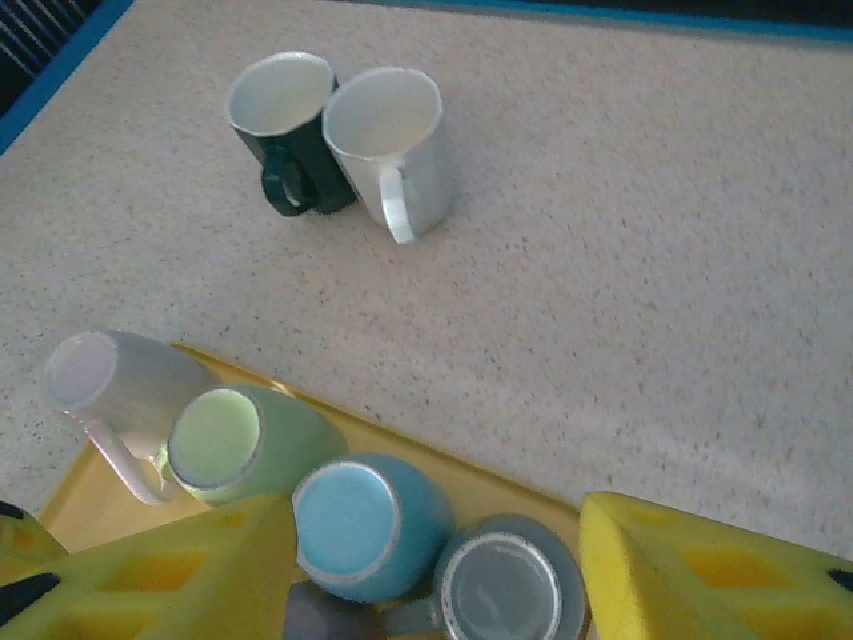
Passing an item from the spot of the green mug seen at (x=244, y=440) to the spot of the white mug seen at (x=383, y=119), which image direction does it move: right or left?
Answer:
right
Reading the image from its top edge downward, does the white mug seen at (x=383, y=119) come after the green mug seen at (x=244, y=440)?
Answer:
no
